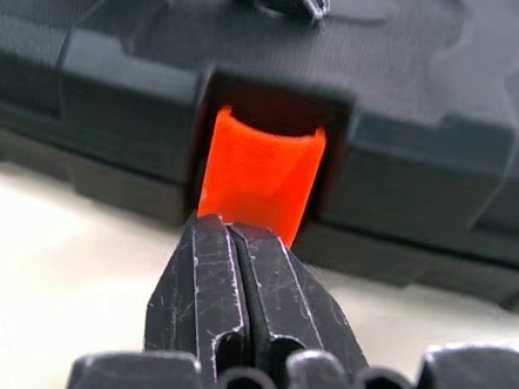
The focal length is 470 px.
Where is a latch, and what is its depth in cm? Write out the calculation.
Pixel: (264, 172)
Edges: (206, 165), (311, 189)
Size in the image = sqrt((311 - 206)^2 + (189 - 165)^2) = 108 px
Real size: about 2.8 cm
Depth = focal length * real size / size in the image = 470 * 2.8 / 108 = 12.2 cm
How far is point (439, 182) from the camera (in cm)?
11.2
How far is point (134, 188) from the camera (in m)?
0.149
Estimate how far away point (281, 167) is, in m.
0.114
